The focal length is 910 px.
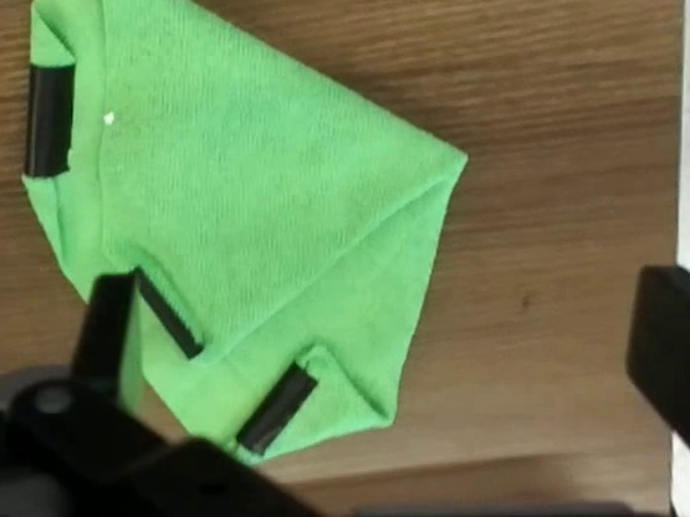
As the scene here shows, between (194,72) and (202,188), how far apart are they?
51mm

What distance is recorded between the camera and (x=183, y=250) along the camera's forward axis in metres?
0.40

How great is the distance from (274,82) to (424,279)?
0.366 ft

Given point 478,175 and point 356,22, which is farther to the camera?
point 478,175

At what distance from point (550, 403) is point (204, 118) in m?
0.22

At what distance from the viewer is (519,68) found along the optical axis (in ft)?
1.30

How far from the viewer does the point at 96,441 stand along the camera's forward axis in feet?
0.34

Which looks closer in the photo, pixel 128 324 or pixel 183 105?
pixel 128 324

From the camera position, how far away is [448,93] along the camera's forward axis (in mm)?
398

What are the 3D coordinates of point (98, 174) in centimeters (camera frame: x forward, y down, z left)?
(39.1, -3.7, 10.8)

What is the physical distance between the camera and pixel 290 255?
0.41 meters

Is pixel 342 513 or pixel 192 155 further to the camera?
pixel 342 513

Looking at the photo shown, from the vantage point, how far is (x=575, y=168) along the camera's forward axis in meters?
0.42

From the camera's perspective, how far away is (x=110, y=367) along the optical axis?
122 millimetres

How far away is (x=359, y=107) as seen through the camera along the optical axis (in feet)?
1.25

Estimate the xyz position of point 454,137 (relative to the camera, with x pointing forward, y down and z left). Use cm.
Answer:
(40.6, -5.4, -4.7)

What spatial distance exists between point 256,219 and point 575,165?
0.14m

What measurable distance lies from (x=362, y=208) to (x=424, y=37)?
77 millimetres

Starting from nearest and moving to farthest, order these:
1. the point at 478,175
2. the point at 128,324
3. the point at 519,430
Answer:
the point at 128,324, the point at 478,175, the point at 519,430

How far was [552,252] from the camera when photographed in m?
0.43

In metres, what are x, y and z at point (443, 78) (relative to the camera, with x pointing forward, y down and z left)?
(0.395, -0.077, -0.041)

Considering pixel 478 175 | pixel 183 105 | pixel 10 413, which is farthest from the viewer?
pixel 478 175
